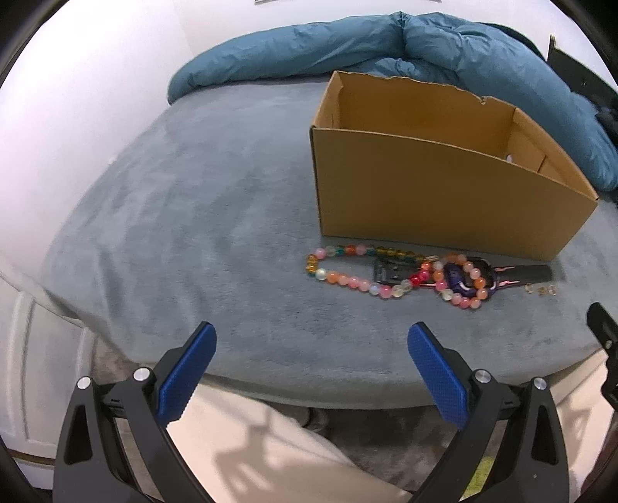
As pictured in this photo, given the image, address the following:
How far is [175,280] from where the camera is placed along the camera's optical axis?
208mm

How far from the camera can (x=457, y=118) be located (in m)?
0.260

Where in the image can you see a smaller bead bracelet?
(463,286)

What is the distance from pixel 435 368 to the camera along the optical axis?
0.247 feet

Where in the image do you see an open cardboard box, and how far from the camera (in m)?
[425, 181], 0.152 m

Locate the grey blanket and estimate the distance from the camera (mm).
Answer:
(185, 216), 259 mm

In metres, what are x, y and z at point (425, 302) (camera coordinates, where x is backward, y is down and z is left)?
(-0.179, 0.035, -0.096)

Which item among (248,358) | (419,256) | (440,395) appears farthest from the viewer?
(419,256)

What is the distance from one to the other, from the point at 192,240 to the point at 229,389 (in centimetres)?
15.7

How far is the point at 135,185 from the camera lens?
326 millimetres

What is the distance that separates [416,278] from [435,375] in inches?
4.75

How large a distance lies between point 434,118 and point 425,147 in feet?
0.757

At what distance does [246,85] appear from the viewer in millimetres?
591

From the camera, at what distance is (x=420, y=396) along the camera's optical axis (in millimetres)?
157

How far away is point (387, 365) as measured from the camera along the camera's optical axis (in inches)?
6.29

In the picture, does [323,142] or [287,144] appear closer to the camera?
[323,142]

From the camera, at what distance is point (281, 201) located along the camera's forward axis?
0.857ft

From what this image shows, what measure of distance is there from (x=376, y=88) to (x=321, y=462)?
1.470ft

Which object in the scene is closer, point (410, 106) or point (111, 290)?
point (111, 290)

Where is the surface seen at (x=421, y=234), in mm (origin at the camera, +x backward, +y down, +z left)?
(-200, -24, -102)
